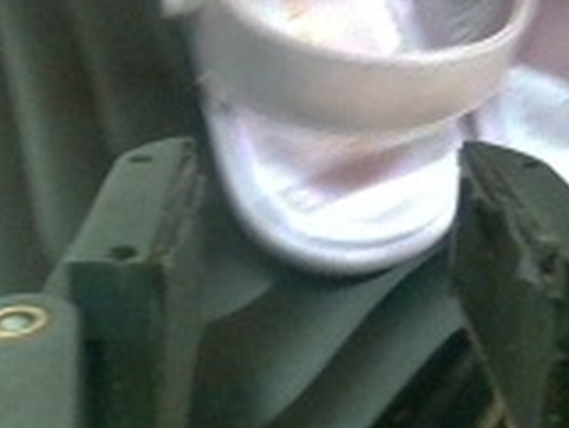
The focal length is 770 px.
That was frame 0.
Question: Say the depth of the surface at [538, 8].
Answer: The camera is separated from the surface at [538, 8] by 5.5 in.

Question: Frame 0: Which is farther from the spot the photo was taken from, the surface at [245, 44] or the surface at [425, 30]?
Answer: Of the surface at [245, 44] and the surface at [425, 30], the one sitting further away is the surface at [425, 30].

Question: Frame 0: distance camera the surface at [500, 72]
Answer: The camera is separated from the surface at [500, 72] by 5.2 in.

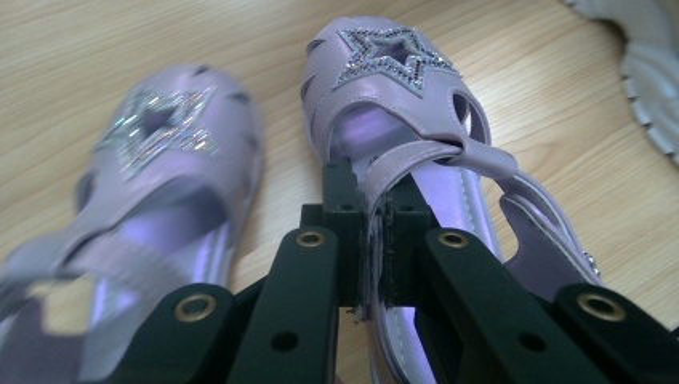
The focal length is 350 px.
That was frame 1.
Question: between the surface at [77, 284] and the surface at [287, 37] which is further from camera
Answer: Measured from the camera, the farther of the surface at [77, 284] and the surface at [287, 37] is the surface at [287, 37].

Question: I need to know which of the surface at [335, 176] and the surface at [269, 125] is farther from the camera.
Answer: Between the surface at [335, 176] and the surface at [269, 125], the one lying at greater depth is the surface at [269, 125].

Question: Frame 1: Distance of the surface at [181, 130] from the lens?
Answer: From where the picture was taken, the surface at [181, 130] is about 5.2 in away.

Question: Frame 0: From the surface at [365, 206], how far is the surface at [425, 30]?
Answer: The distance of the surface at [365, 206] from the surface at [425, 30] is about 1.8 in.

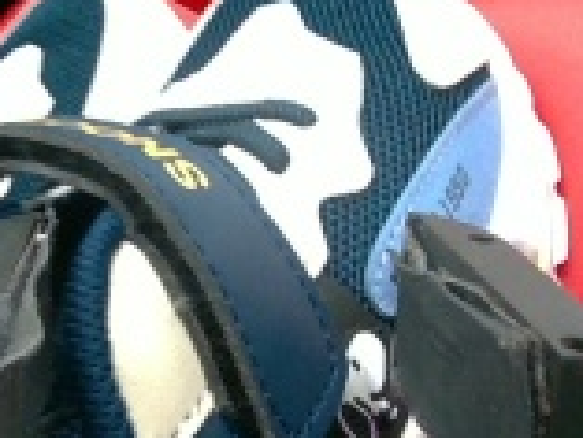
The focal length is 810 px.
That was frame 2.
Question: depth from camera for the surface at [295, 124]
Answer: The range from the camera to the surface at [295, 124] is 6.2 in.

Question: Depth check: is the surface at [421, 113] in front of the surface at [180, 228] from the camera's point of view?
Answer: No

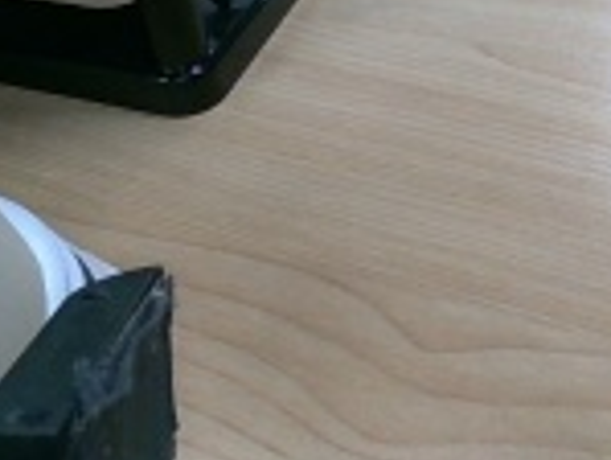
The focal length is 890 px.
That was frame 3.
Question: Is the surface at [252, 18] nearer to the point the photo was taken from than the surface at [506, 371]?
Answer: No

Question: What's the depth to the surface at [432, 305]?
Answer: The depth of the surface at [432, 305] is 7.9 in.

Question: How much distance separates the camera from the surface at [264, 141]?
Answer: From the lens, the surface at [264, 141] is about 9.7 in away.

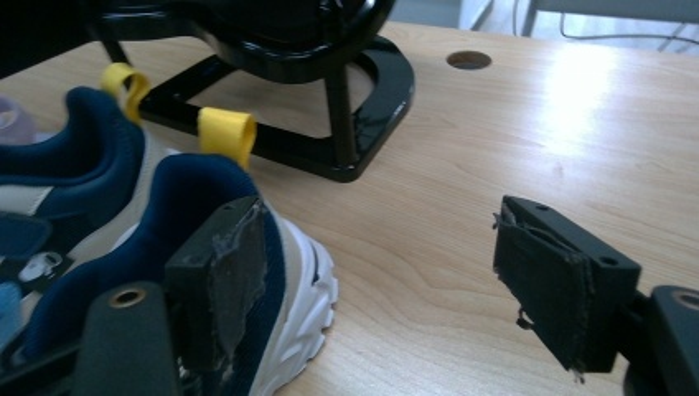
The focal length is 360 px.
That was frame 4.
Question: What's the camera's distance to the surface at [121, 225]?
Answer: As far as I can tell, the surface at [121, 225] is 7.7 in from the camera.

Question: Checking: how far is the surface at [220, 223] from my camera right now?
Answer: From the lens, the surface at [220, 223] is about 3.3 in away.

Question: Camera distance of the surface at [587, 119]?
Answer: The camera depth at the surface at [587, 119] is 12.2 in.

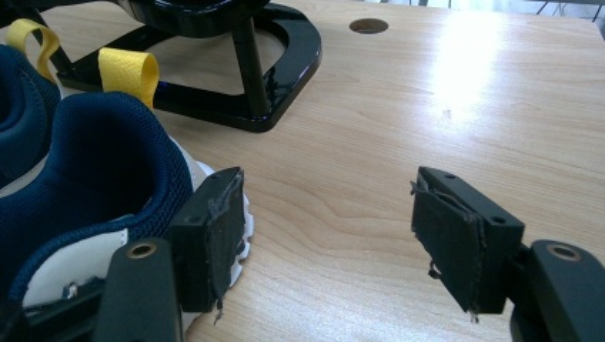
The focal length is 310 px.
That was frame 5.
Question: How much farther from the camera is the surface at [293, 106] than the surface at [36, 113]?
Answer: The additional distance from the camera to the surface at [293, 106], beyond the surface at [36, 113], is 4.5 in.

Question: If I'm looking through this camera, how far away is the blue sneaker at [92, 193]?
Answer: The distance between the lens and the blue sneaker at [92, 193] is 5.7 in.

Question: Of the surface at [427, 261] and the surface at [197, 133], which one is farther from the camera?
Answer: As for the surface at [197, 133] and the surface at [427, 261], the farther away is the surface at [197, 133].

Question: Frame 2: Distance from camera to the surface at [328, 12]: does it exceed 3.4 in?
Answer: Yes

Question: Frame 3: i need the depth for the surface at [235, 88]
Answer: Along the camera's viewing axis, the surface at [235, 88] is 10.4 in out.

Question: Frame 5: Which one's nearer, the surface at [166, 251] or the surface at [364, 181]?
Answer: For the surface at [166, 251] versus the surface at [364, 181], closer to the camera is the surface at [166, 251].

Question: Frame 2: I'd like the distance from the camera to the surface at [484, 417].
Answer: The surface at [484, 417] sits 3.3 in from the camera.

